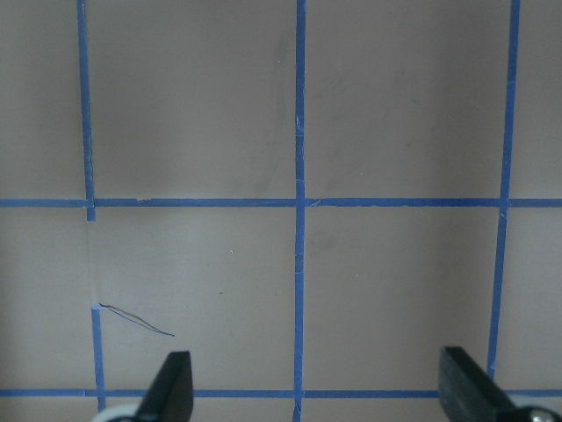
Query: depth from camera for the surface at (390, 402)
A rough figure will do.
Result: approximately 20 in
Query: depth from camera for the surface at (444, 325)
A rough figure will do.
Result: approximately 19 in
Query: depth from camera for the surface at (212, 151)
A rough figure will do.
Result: approximately 18 in
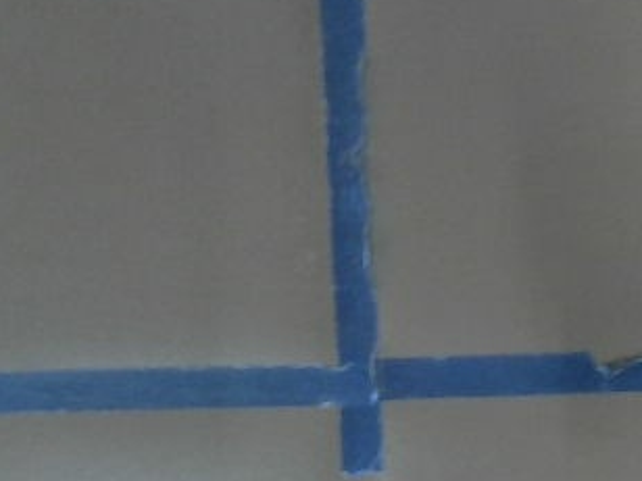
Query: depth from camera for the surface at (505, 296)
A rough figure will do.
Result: approximately 9 in
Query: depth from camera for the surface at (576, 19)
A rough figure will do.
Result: approximately 9 in
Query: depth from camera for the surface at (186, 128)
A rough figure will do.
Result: approximately 9 in
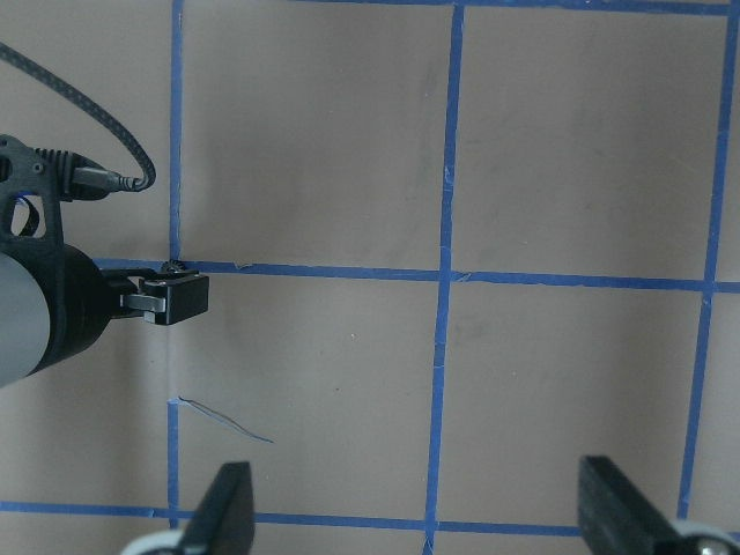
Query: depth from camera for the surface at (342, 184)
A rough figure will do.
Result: approximately 19 in
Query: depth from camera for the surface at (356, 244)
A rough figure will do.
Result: approximately 19 in
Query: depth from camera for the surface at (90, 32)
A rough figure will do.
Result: approximately 18 in
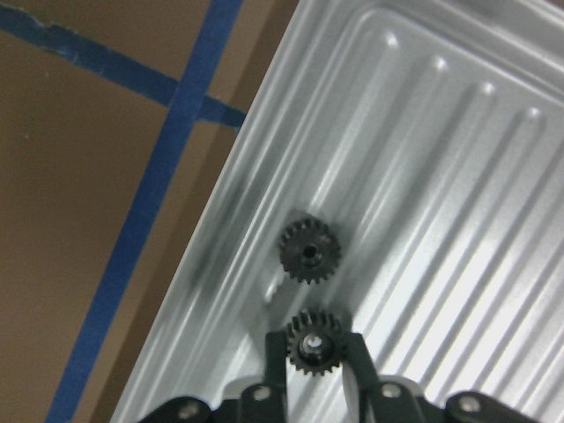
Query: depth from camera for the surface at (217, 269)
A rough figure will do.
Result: approximately 6 in
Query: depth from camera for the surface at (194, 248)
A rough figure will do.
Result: approximately 6 in
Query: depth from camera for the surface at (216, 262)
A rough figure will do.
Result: approximately 6 in
